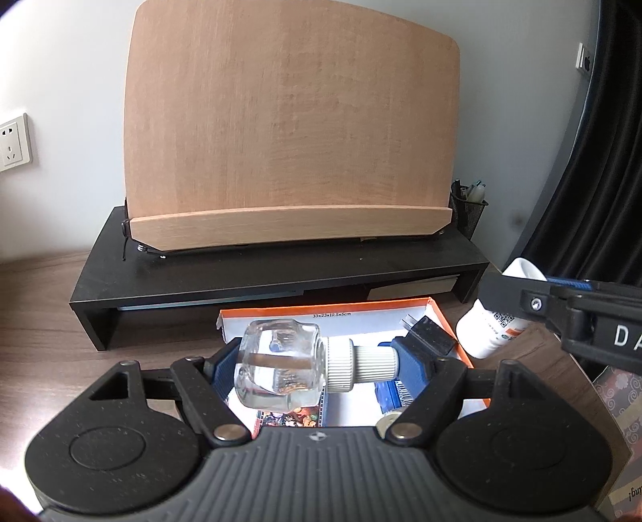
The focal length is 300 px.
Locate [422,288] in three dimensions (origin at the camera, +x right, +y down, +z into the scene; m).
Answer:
(0.139, 0.020, 0.385)

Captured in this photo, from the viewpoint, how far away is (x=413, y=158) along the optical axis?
32.7 cm

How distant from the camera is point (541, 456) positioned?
0.041 meters

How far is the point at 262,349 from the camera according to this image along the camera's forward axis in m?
0.125

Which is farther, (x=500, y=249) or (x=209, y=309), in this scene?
(x=500, y=249)

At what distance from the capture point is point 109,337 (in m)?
0.272

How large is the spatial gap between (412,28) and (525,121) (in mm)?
409

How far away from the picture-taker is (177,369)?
0.294 feet

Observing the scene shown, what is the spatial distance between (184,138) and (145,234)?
0.332 ft

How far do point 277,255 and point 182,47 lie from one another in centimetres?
24.0

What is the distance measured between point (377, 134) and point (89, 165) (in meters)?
0.396

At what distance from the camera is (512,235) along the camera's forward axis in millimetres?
709

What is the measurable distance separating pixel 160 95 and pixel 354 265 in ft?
0.861

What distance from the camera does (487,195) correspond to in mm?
583

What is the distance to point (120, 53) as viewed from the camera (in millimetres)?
240

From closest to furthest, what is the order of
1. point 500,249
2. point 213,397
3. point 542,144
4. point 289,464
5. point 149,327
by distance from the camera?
point 289,464, point 213,397, point 149,327, point 542,144, point 500,249

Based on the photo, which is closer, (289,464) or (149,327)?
(289,464)

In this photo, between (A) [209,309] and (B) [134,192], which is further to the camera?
(A) [209,309]

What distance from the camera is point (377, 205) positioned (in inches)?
13.01

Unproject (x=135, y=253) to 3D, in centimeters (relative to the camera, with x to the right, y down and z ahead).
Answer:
(-19.6, -2.2, 27.6)

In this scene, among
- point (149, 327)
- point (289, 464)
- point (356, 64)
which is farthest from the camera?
point (149, 327)

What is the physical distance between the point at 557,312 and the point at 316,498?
96 millimetres

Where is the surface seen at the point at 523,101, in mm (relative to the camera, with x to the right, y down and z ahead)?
(431, -363, 442)
